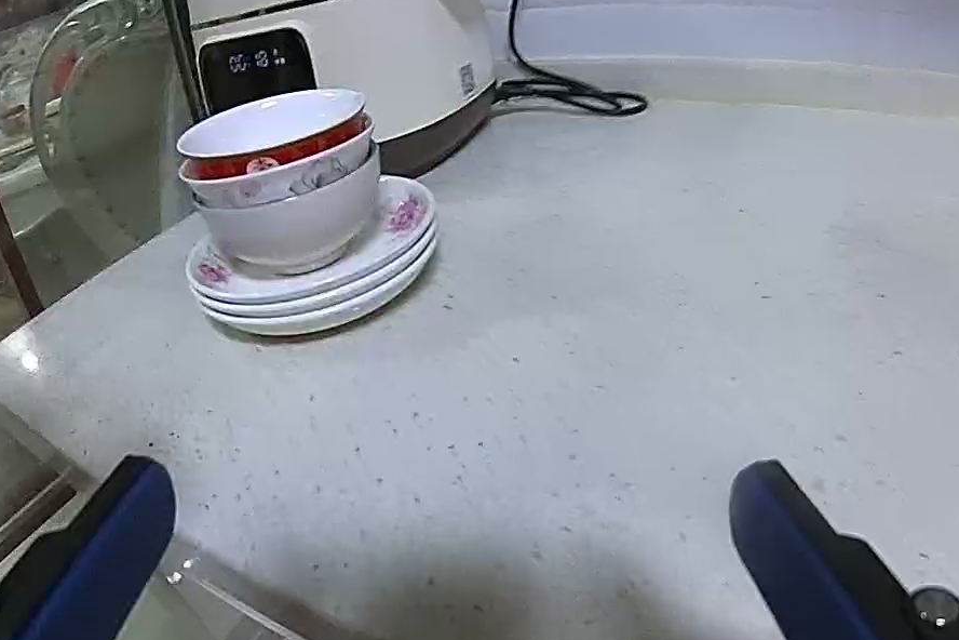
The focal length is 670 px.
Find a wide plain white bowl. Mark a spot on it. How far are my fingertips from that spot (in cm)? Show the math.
Where the fingertips would meet: pixel (457, 465), depth: about 12.9 cm
Wide plain white bowl: pixel (284, 236), depth: about 30.7 cm
Forward = object depth - fingertip depth = 30.7 - 12.9 = 17.8 cm
Right of the fingertips: about -8.0 cm
Down from the fingertips: about -5.8 cm
Straight-line distance = sqrt(forward^2 + right^2 + down^2) = sqrt(17.8^2 + (-8.0)^2 + (-5.8)^2) = 20.4 cm
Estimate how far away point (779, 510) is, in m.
0.090
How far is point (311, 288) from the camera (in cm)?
30.5
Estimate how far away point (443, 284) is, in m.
0.330
